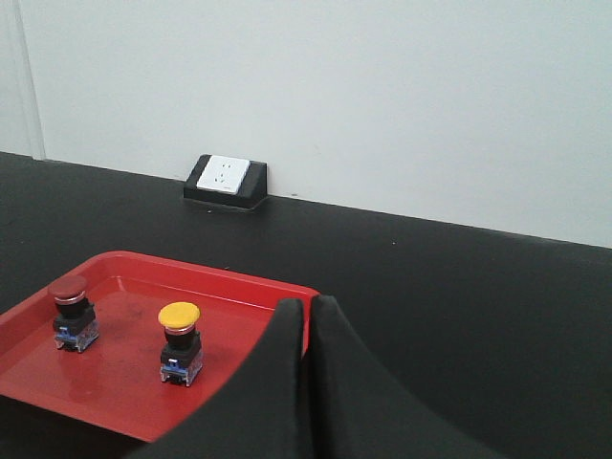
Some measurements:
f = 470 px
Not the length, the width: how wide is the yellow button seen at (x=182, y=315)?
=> The yellow button seen at (x=182, y=315): about 3.9 cm.
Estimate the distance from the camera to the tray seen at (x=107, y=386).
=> Estimated at 46.8 cm.
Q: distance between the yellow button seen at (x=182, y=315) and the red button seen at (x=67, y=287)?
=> roughly 13.3 cm
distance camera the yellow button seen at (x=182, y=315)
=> Roughly 45.8 cm from the viewpoint.
